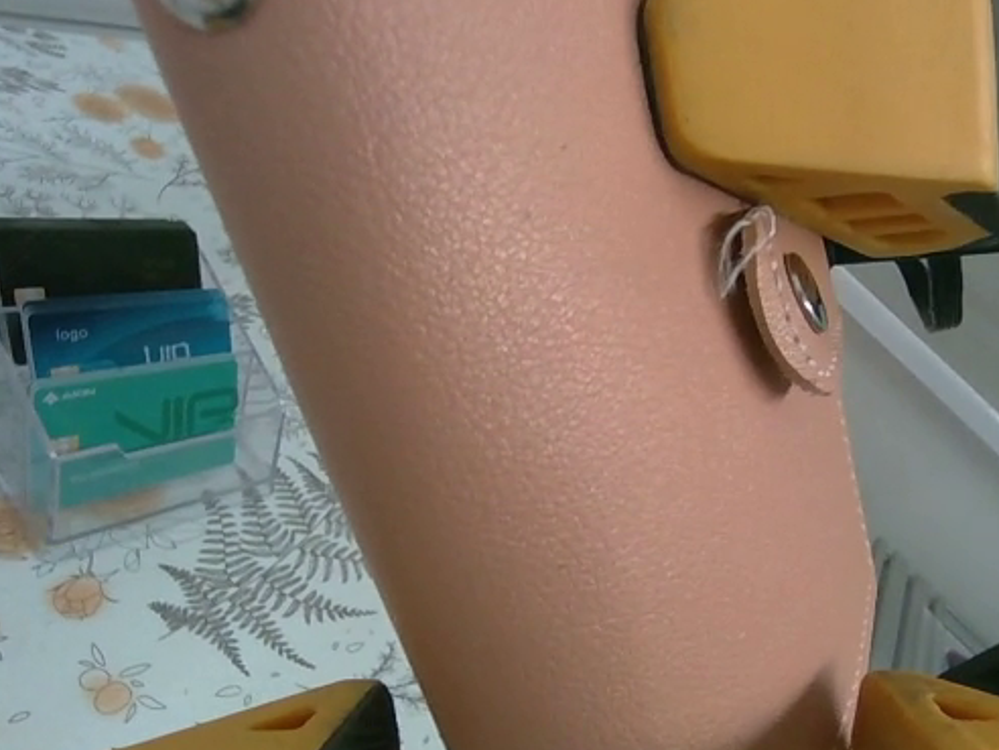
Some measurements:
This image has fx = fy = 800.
Best lateral move for the gripper to line up with the credit card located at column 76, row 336: left.
Compared with the card holder located at column 72, row 488, the jaws are further to the right in the image.
Along the image's vertical axis, the card holder located at column 72, row 488 is displaced from the credit card in this direction: down.
